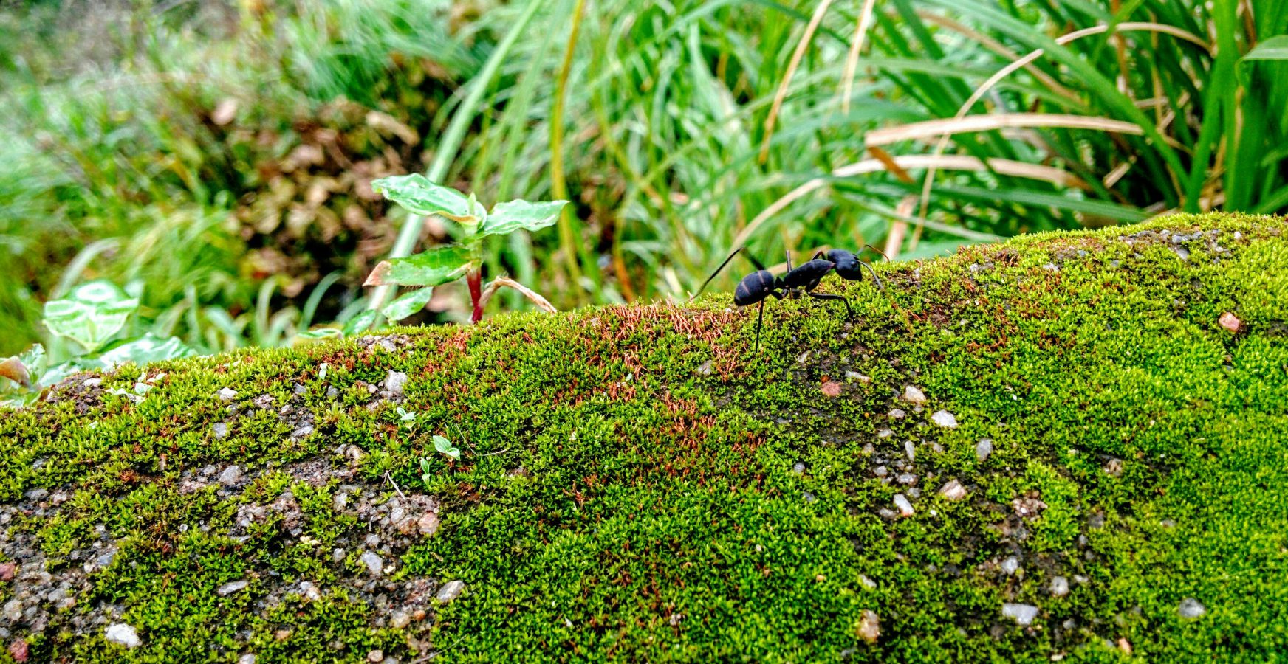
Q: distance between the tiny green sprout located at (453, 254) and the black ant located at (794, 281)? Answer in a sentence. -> The black ant located at (794, 281) lies at a distance from the tiny green sprout located at (453, 254) of about 1.4 in.
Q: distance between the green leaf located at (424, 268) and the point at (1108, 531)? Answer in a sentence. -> The point at (1108, 531) lies at a distance from the green leaf located at (424, 268) of about 2.6 in.
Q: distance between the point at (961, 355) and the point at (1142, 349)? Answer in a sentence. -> The point at (1142, 349) lies at a distance from the point at (961, 355) of about 0.6 in.
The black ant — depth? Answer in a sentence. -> The camera sees the black ant at a depth of 3.5 in.
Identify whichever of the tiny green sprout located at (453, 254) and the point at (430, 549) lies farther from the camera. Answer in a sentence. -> As for the tiny green sprout located at (453, 254) and the point at (430, 549), the farther away is the tiny green sprout located at (453, 254).
